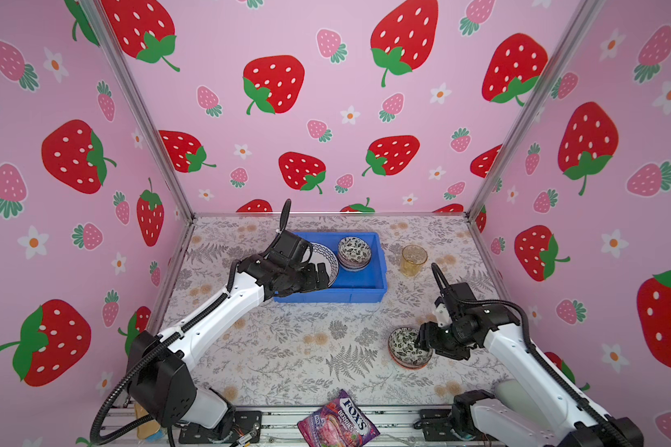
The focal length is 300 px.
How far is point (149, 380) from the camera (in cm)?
45.5
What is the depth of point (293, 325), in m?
0.940
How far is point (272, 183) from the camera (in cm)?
116.6
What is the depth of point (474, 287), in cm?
102.4
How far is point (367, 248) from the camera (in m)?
1.030
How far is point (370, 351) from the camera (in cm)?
88.3
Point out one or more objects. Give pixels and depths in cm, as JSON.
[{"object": "black leaf pattern pink bowl", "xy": [354, 253], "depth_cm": 105.3}, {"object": "amber glass cup", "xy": [412, 255], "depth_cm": 105.7}, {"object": "purple Fox's candy bag", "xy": [339, 427], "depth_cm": 73.1}]
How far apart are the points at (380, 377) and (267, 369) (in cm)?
32.2
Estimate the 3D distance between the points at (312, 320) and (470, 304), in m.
0.470
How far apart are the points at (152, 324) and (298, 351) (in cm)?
50.6
